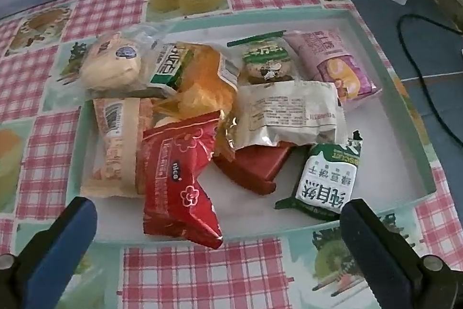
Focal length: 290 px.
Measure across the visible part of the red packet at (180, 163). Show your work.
Actual size ≈ 8.1 cm
Opposite edges: (180, 120), (181, 237)
Size in the image = sqrt((181 - 180)^2 + (237 - 120)^2) = 117 px
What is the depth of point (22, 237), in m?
0.215
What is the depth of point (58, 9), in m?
0.431
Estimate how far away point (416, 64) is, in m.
0.292
